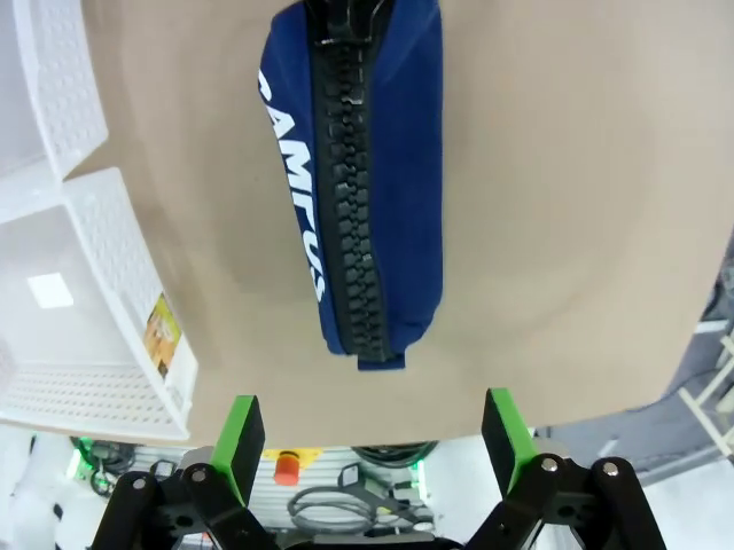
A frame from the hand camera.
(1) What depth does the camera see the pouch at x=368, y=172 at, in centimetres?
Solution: Its depth is about 16.0 cm.
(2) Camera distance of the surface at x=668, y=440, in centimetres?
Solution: Roughly 217.2 cm from the viewpoint.
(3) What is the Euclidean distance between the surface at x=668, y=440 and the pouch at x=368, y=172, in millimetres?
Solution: Estimated: 3054 mm.
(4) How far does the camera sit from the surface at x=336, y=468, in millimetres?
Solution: The surface at x=336, y=468 sits about 679 mm away.
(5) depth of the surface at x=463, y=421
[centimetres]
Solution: 39.7 cm or so.
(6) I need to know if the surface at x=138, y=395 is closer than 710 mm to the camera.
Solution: Yes
